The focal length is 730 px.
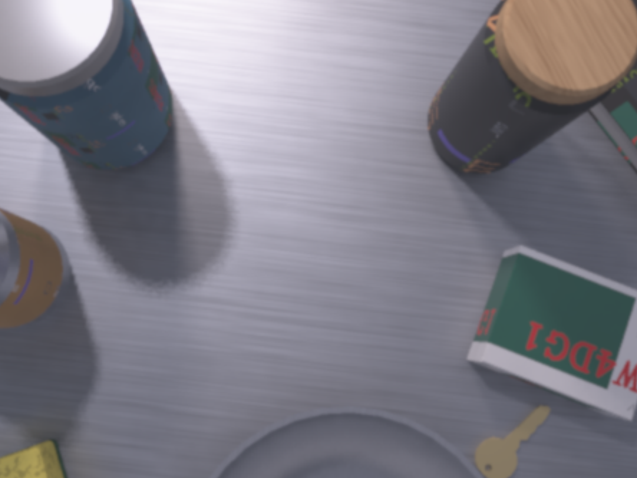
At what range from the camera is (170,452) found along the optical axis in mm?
409

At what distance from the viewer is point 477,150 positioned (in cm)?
39.0

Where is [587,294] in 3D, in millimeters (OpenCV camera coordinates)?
(145, 30, 402)

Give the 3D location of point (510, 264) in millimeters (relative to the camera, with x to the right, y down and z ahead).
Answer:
(106, 14, 411)

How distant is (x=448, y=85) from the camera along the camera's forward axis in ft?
1.260

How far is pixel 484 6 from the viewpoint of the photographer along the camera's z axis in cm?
45.2

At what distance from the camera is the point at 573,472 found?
0.421m

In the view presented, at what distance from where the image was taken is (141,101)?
1.158 ft

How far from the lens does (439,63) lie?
1.464 ft

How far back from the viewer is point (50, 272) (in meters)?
0.381

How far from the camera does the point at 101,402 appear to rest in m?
0.410
